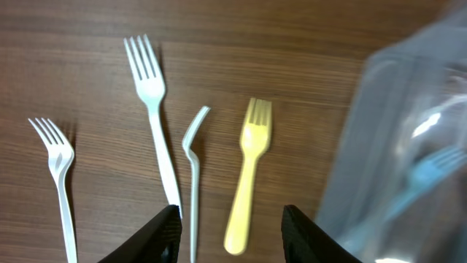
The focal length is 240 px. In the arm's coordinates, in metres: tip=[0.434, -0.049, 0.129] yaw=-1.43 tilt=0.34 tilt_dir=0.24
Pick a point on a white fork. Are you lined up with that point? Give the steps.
White fork: at (149, 84)
Going straight down, the gripper lands at: (237, 150)
Gap right in the picture ≈ -0.084 m
Gap up in the picture ≈ 0.063 m
Picture right, in the arm's axes = (cos(yaw), sin(yaw)) = (cos(-1.43), sin(-1.43)) = (0.140, -0.990)
Picture up, in the arm's axes = (-sin(yaw), cos(yaw)) = (0.990, 0.140)
Move = gap right × picture right + gap up × picture up = -0.084 × (0.140, -0.990) + 0.063 × (0.990, 0.140) = (0.051, 0.092) m
New position = tip + move = (0.434, -0.049) + (0.051, 0.092) = (0.485, 0.043) m
Distance to move = √(0.051² + 0.092²) = 0.105 m
Lined up (within 0.02 m)? 0.105 ≥ 0.02, so no
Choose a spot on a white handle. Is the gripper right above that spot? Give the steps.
White handle: at (164, 161)
Going straight down, the gripper lands at: (237, 150)
Gap right in the picture ≈ -0.072 m
Gap up in the picture ≈ -0.012 m
Picture right, in the arm's axes = (cos(yaw), sin(yaw)) = (cos(-1.43), sin(-1.43)) = (0.140, -0.990)
Picture up, in the arm's axes = (-sin(yaw), cos(yaw)) = (0.990, 0.140)
Move = gap right × picture right + gap up × picture up = -0.072 × (0.140, -0.990) + (-0.012) × (0.990, 0.140) = (-0.022, 0.070) m
New position = tip + move = (0.434, -0.049) + (-0.022, 0.070) = (0.412, 0.021) m
Distance to move = √((-0.022)² + 0.070²) = 0.073 m
Lined up (within 0.02 m)? 0.073 ≥ 0.02, so no
